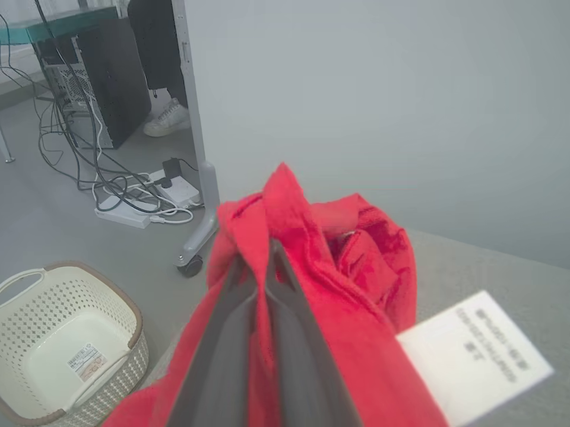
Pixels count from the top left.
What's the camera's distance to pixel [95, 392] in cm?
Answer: 40.7
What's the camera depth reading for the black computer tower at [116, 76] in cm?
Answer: 123.3
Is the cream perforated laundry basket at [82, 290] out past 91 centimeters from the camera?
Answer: no
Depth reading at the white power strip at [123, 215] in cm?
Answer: 90.8
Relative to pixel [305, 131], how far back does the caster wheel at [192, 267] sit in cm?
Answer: 14.9
